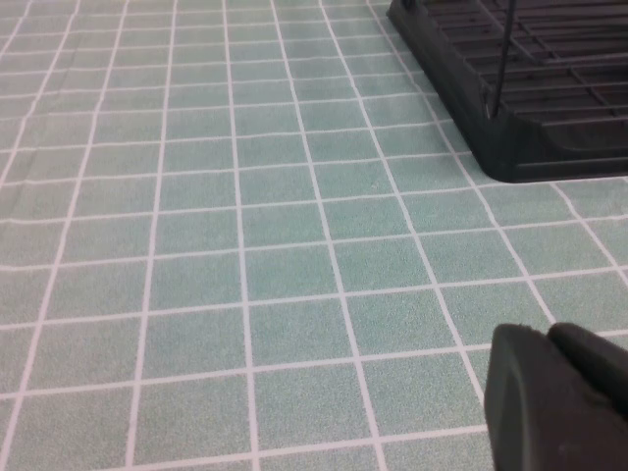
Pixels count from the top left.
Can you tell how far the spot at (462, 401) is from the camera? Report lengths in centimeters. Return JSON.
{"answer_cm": 25.4}
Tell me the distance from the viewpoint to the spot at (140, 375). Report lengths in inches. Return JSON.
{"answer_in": 10.7}
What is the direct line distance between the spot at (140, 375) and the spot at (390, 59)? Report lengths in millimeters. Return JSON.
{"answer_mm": 352}
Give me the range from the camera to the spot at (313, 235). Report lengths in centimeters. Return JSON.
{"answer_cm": 34.2}
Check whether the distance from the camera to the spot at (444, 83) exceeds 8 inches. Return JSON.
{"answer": true}
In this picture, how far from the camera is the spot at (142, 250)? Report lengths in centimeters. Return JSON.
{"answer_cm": 33.7}
